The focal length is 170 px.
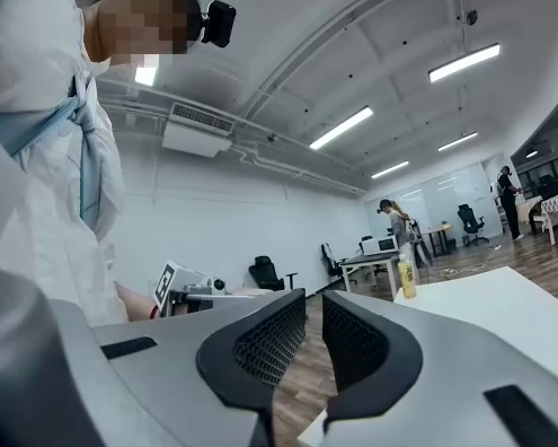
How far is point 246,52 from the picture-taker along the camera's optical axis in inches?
58.46

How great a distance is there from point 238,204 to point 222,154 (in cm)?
99.0

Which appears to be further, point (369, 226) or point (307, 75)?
point (369, 226)

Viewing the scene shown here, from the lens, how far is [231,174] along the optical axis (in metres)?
3.003

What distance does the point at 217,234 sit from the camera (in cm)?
262.3

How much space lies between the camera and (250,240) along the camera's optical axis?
2.958 meters

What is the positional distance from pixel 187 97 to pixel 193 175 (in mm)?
1166

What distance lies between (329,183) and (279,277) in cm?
271.3

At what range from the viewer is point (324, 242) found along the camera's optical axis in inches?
164.05

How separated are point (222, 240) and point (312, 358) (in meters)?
1.982

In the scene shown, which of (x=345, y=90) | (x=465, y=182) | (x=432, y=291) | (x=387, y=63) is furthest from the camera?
(x=465, y=182)

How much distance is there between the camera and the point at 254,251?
2.951m

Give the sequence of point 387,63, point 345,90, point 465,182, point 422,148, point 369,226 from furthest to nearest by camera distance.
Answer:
point 369,226
point 422,148
point 465,182
point 345,90
point 387,63

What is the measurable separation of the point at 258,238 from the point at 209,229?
0.871 metres

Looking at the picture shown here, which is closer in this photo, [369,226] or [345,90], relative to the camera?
[345,90]

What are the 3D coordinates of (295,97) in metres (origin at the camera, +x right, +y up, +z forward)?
(0.215, 2.113, 2.429)

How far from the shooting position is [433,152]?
140.82 inches

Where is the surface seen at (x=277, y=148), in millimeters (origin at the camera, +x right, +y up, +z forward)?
(-59, 1619, 3505)

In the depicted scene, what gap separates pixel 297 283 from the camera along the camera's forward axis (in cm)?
336.6

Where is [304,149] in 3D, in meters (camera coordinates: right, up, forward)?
(0.587, 1.772, 3.818)

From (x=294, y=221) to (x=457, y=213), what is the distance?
4536 mm

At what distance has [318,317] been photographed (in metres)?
2.447

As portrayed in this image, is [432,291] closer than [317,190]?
Yes
